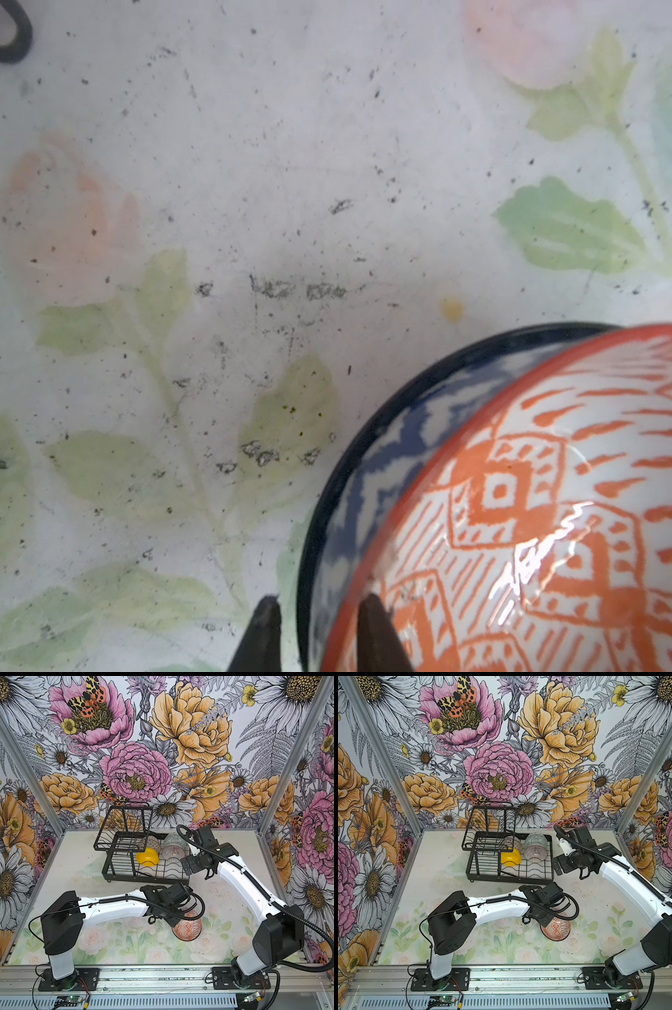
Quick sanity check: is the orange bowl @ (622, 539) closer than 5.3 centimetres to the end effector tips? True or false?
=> False.
